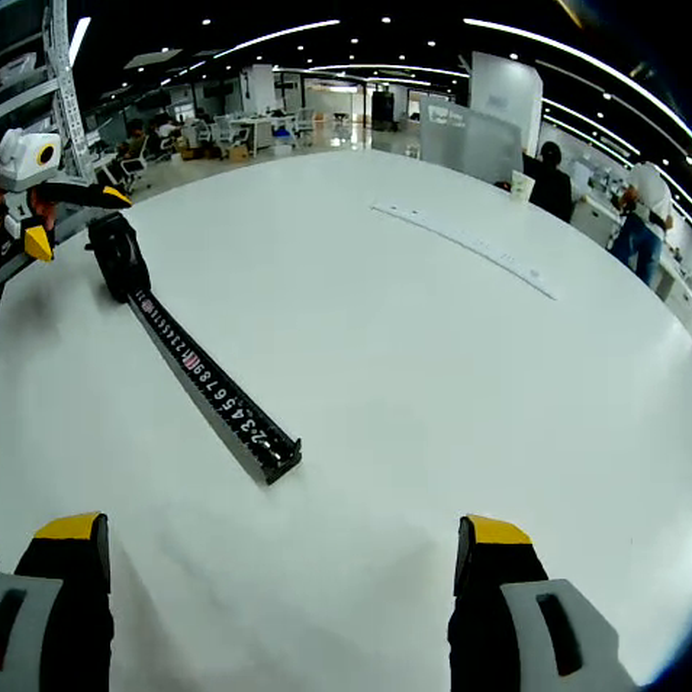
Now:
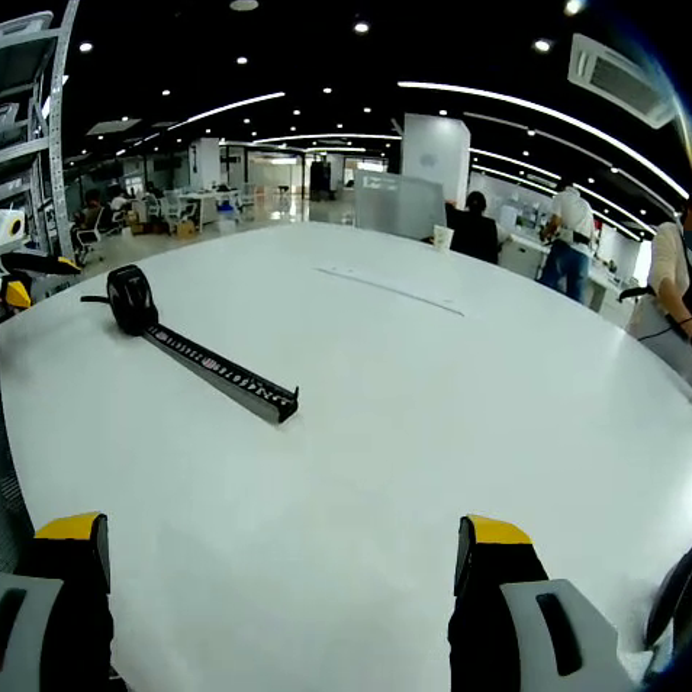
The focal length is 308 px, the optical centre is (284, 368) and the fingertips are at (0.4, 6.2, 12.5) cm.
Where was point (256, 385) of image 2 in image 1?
[244, 412]
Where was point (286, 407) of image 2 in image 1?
[280, 464]
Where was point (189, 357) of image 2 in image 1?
[169, 345]
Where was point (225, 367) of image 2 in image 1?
[209, 372]
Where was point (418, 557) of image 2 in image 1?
out of view
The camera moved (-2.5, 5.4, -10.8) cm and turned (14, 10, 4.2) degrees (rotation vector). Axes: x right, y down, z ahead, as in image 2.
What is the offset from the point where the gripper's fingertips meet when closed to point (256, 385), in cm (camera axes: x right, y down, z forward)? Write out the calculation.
Match in image 1: (244, 412)
Lens distortion: small
With the camera's turn undone = (244, 412) rotated by (-14, -10, -4.2) degrees = (189, 502)
Shift in y = 502 − 385 = 117 px
Pixels from centre = 502 − 368 = 134 px
Depth = (focal length × move down − pixels from centre × move ahead) ÷ shift = (308 × 5.4 − 134 × (-10.8)) ÷ 117 = (1663.2 − (-1447.2)) ÷ 117 = 3110.4 ÷ 117 = 26.6 cm
Right of the camera = (x − centre x) × depth ÷ focal length = (256 − 284) × 26.6 ÷ 308 = -2.4 cm
Down from the camera = (y − centre y) × depth ÷ focal length = (385 − 368) × 26.6 ÷ 308 = 1.5 cm
From the fingertips = (right, down, depth) − fingertips = (-2.4, 1.5, 26.6) − (0.4, 6.2, 12.5) = (-2.8, -4.7, 14.1) cm
Between the fingers? no
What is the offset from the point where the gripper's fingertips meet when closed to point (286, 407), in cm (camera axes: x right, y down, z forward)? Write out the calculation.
Match in image 1: (280, 464)
Lens distortion: small
With the camera's turn undone = (280, 464) rotated by (-14, -10, -4.2) degrees = (233, 560)
Shift in y = 560 − 407 = 153 px
Pixels from centre = 560 − 368 = 192 px
Depth = (focal length × move down − pixels from centre × move ahead) ÷ shift = (308 × 5.4 − 192 × (-10.8)) ÷ 153 = (1663.2 − (-2073.6)) ÷ 153 = 3736.8 ÷ 153 = 24.4 cm
Right of the camera = (x − centre x) × depth ÷ focal length = (286 − 284) × 24.4 ÷ 308 = 0.2 cm
Down from the camera = (y − centre y) × depth ÷ focal length = (407 − 368) × 24.4 ÷ 308 = 3.1 cm
From the fingertips = (right, down, depth) − fingertips = (0.2, 3.1, 24.4) − (0.4, 6.2, 12.5) = (-0.2, -3.1, 11.9) cm
Between the fingers? no
